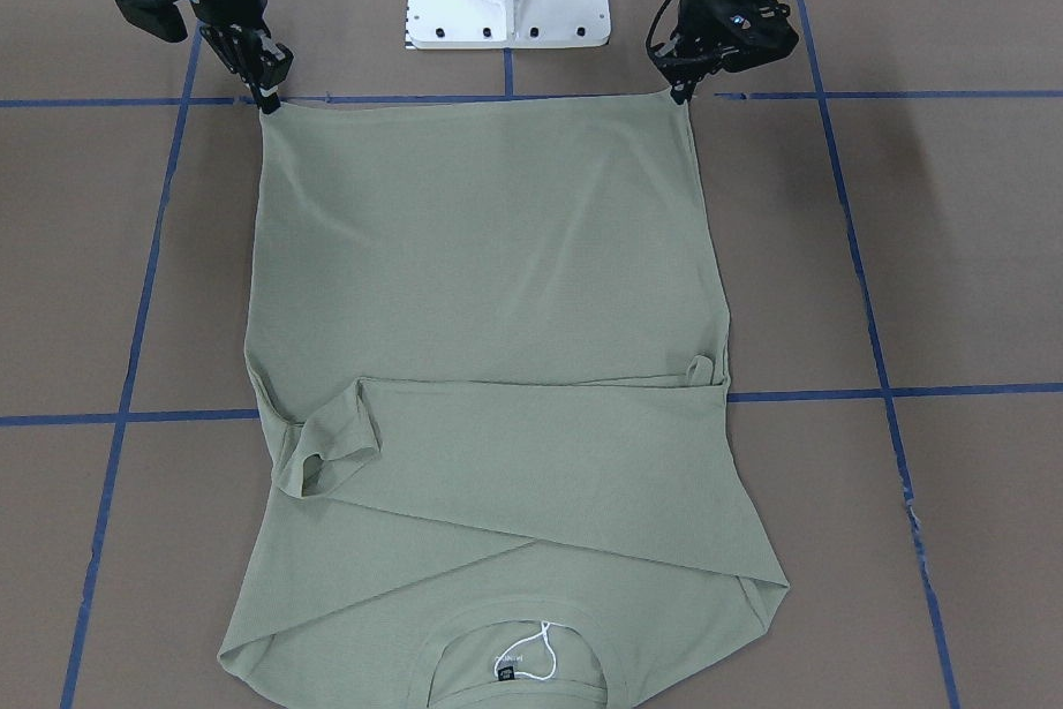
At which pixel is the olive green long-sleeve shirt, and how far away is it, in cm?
(488, 371), 84.2 cm
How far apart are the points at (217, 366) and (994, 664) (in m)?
0.823
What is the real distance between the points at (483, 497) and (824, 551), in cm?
34.1
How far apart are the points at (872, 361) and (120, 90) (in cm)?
94.5
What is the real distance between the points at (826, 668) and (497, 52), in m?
0.795
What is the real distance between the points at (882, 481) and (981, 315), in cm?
23.7
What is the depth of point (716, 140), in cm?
98.6
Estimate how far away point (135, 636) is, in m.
0.726
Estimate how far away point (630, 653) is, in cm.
73.0
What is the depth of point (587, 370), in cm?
84.9
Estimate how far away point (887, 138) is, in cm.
100.6
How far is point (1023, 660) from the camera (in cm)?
75.3
